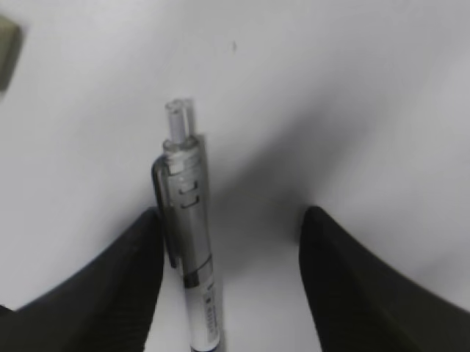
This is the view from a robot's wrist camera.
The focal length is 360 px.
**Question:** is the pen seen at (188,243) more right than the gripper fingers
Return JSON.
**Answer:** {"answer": false}

